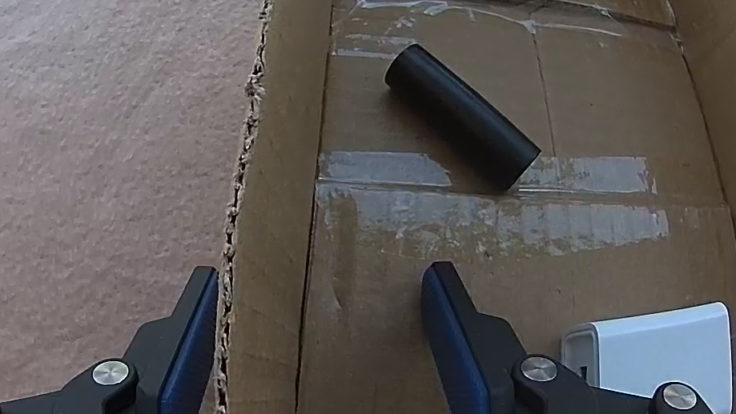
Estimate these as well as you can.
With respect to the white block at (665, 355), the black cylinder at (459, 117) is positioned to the left in the frame.
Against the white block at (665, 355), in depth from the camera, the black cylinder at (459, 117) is farther.
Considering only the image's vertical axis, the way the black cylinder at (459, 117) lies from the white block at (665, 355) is up.
